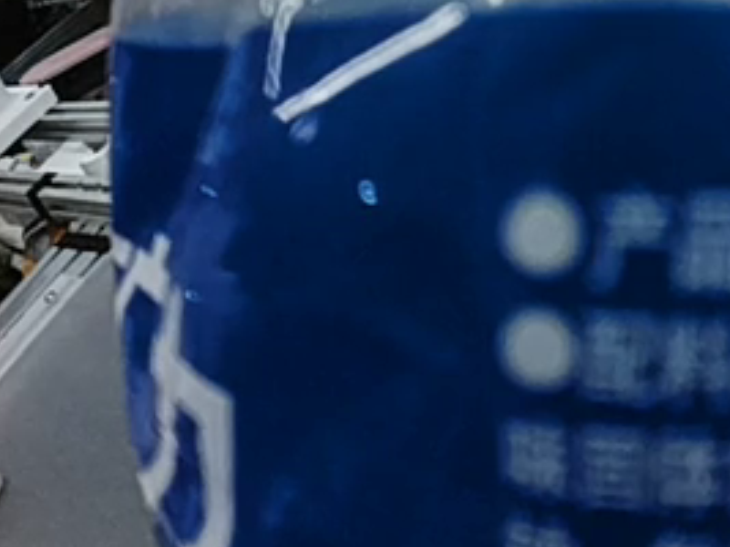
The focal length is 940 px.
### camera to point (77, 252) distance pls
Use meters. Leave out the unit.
0.754

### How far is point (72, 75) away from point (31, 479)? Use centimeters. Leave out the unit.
230.2

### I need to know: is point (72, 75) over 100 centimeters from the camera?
yes

